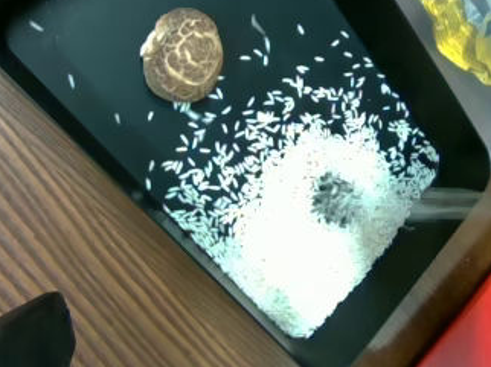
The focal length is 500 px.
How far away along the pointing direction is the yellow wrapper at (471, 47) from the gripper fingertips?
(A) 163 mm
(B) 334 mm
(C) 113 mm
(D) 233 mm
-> (D) 233 mm
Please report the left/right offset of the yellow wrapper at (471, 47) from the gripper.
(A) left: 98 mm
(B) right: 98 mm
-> (B) right: 98 mm
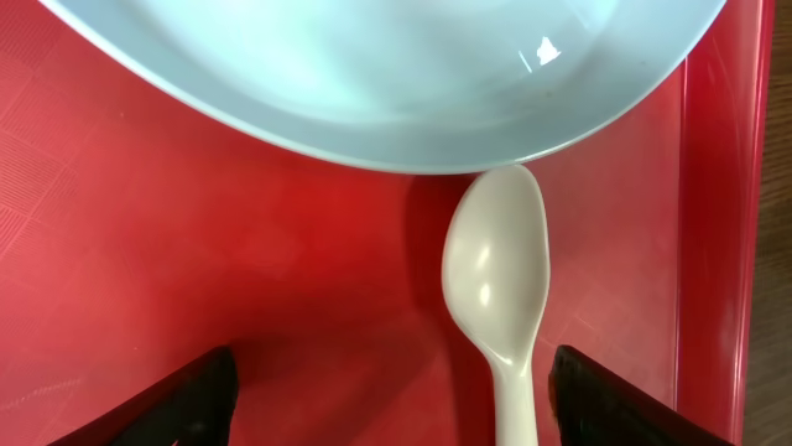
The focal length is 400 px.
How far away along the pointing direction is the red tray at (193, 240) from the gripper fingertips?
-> 9 mm
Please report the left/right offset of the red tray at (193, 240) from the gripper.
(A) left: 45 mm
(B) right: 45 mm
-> (A) left: 45 mm
